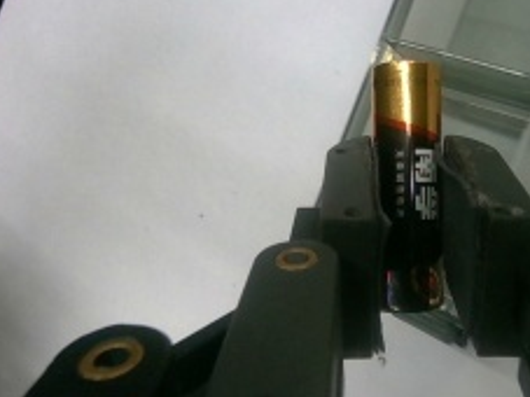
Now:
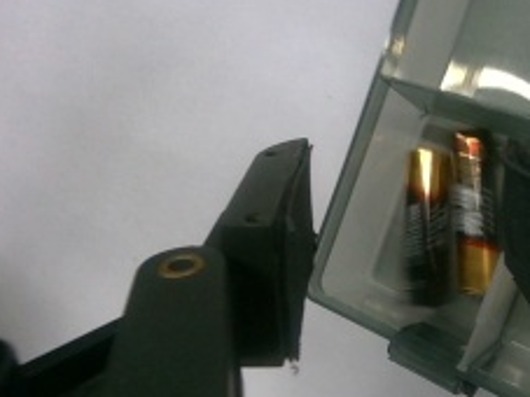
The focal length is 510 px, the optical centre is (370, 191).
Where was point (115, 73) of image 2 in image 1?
[133, 51]
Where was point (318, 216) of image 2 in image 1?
hidden
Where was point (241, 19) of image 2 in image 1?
out of view
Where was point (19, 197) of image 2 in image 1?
[37, 170]
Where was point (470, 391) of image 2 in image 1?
[464, 342]
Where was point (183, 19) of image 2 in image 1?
out of view
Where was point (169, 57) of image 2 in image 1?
[185, 35]
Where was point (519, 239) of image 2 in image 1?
on the gripper
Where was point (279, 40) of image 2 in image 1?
[291, 18]
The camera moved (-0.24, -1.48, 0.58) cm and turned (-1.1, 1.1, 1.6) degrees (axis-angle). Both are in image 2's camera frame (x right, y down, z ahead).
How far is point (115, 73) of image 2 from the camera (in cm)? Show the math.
In image 1: (133, 51)
Lens distortion: small
Without the rotation = (133, 51) rotated by (1.1, -1.1, -1.6) degrees = (116, 46)
Parallax in y = 46 - 73 = -27 px
Pixels from centre = 46 - 191 = -145 px
Depth = (focal length * move down - pixels from centre * move ahead) / parallax = (510 * (-1.48) - (-145) * 0.58) / (-27) = (-754.8 - (-84.1)) / (-27) = -670.7 / (-27) = 24.8 cm
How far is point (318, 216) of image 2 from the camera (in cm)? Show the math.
In image 1: hidden, so can't triangulate
Depth by eye: about 18.9 cm
